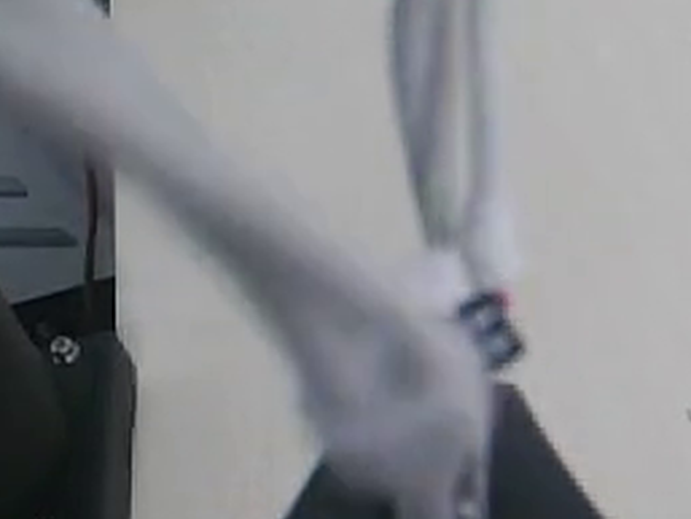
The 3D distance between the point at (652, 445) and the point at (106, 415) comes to 0.174 meters.
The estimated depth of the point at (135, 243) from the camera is 0.536 meters.
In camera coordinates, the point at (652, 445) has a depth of 0.413 meters.
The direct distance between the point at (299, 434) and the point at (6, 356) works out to 0.101 meters.
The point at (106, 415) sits 0.442 meters from the camera.
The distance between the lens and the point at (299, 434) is 0.451 meters.
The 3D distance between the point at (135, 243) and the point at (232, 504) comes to 0.137 meters.
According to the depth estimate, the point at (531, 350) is 0.450 meters from the camera.
